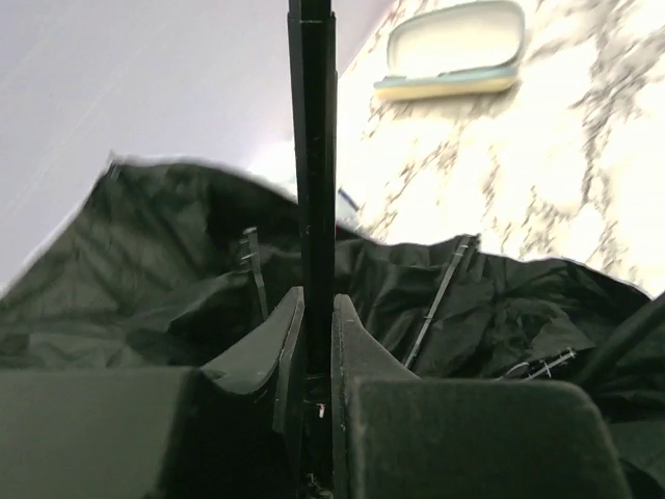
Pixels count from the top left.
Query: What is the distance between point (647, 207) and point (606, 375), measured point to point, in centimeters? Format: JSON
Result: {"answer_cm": 19.6}
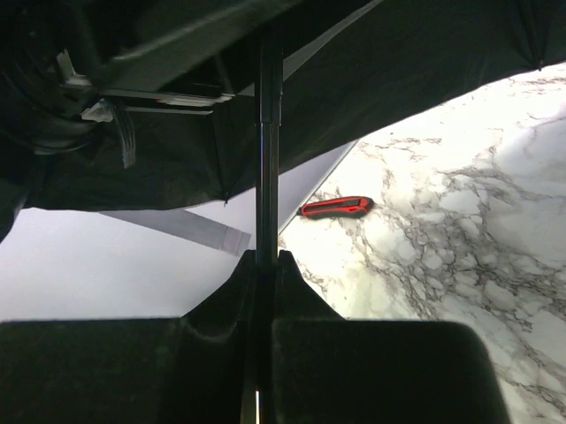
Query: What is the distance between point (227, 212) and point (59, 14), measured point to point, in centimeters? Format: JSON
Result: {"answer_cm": 58.4}
